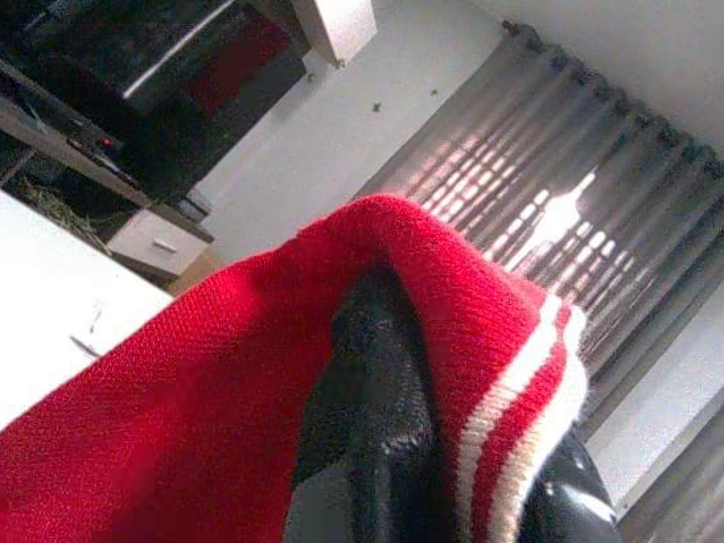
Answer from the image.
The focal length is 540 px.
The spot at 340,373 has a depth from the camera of 7 centimeters.
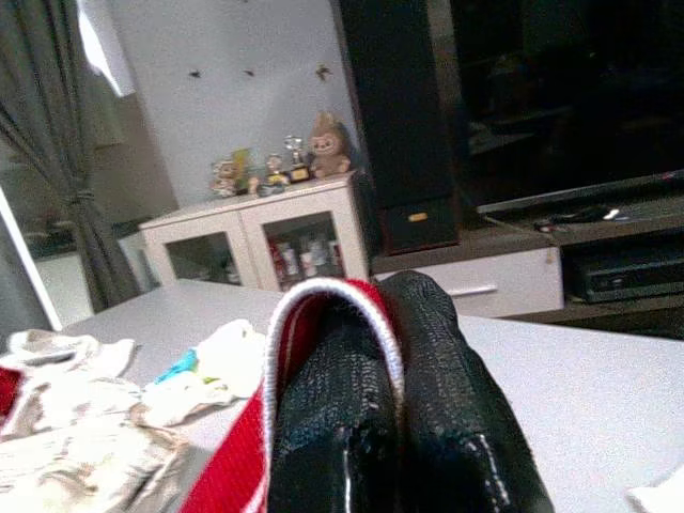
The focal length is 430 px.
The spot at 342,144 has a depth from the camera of 148 centimeters.
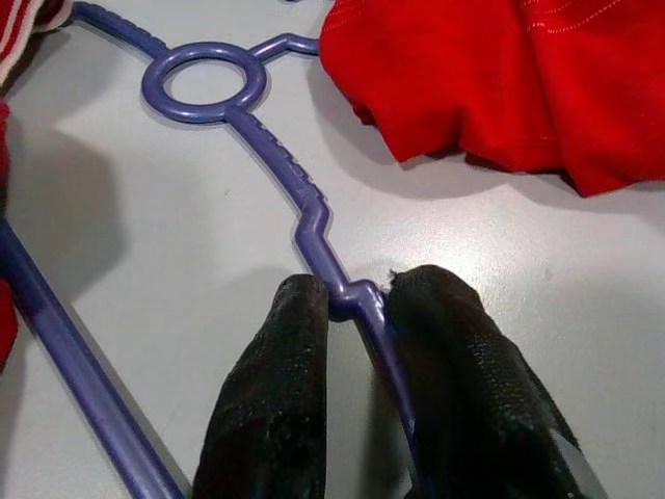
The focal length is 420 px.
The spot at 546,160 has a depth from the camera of 13 centimeters.
